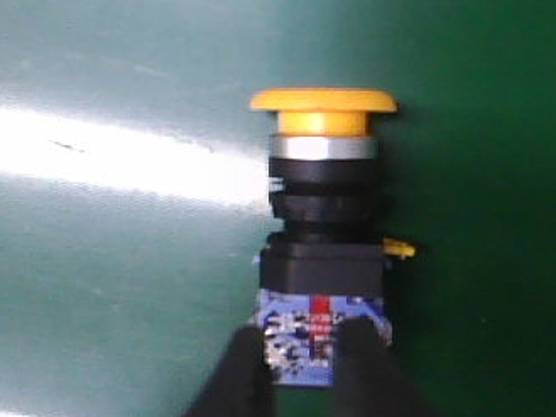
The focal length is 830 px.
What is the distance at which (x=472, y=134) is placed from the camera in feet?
0.761

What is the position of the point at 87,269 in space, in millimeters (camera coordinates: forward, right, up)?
(241, -54, -17)

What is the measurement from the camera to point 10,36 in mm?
240

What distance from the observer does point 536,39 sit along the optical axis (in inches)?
9.03

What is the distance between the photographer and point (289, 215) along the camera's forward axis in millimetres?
217

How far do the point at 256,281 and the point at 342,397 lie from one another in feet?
0.471

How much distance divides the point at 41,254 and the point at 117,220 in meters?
0.024

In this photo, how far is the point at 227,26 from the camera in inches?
9.27

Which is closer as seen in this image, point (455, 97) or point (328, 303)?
point (328, 303)

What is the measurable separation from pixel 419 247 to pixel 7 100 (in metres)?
0.125

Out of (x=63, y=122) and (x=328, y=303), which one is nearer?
(x=328, y=303)

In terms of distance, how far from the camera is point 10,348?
0.798 ft

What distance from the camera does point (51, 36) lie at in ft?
0.784

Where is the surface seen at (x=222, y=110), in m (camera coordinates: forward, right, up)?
(0.237, -0.016, 0.028)

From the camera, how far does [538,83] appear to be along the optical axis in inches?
9.06

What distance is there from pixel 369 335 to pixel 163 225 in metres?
0.135

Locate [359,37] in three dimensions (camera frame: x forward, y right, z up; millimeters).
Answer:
(233, 23, 48)

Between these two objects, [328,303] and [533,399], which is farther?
[533,399]

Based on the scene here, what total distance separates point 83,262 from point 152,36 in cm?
6.8

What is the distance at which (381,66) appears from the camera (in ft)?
0.765

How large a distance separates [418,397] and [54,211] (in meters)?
0.170
